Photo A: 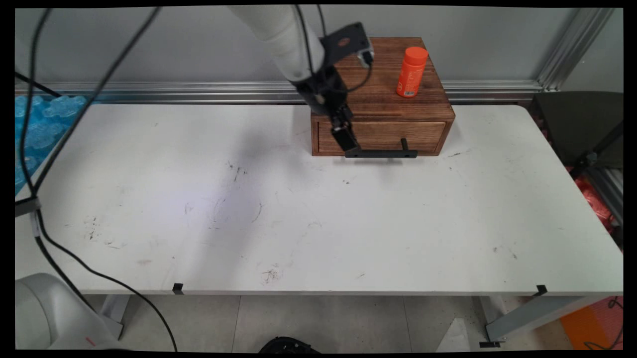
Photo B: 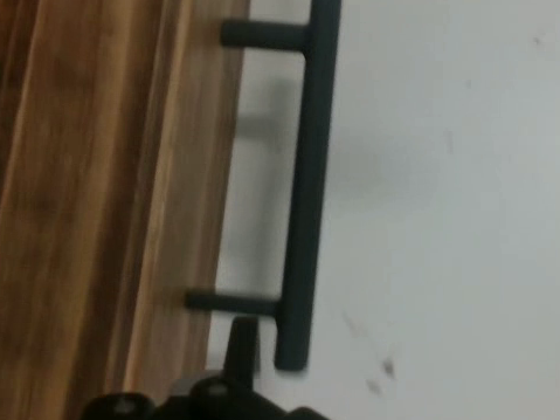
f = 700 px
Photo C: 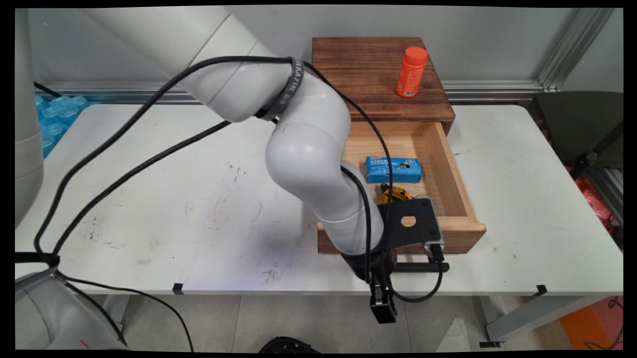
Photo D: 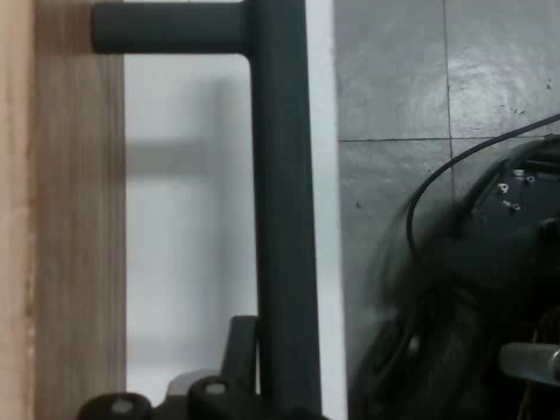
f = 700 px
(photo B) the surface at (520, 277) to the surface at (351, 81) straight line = 0.141 m
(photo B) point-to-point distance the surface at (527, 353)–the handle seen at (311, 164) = 0.149 m
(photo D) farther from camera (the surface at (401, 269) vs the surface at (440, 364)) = The surface at (401, 269)
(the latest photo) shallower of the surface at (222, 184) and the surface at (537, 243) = The surface at (222, 184)
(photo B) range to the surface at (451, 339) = 0.359 m
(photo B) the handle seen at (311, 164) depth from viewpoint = 0.312 m
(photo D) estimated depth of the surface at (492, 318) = 0.683 m
